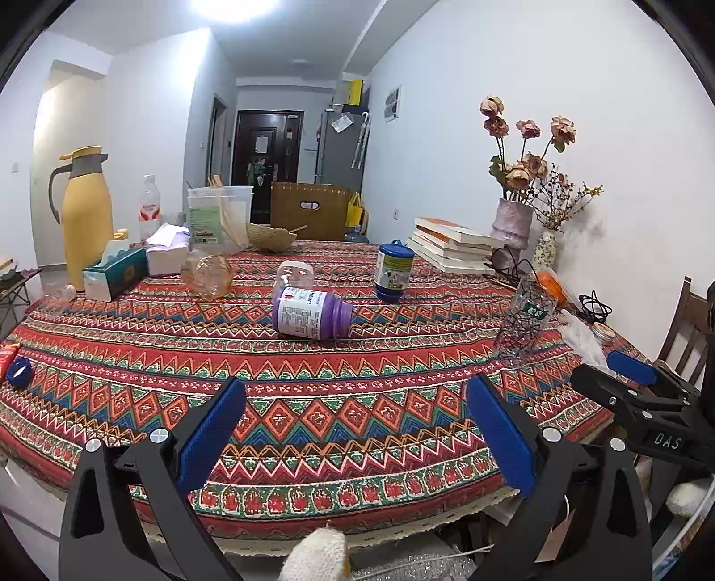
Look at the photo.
Would you mind estimating how wide the purple bottle is in inches?
Answer:
My estimate is 2.4 in.
What is the longest measurement of the purple bottle in inches?
Answer:
Around 3.9 in long.
Out of the blue-lidded jar and the plastic tub at (x=219, y=212), which is closer in?
Answer:
Pretty sure it's the blue-lidded jar.
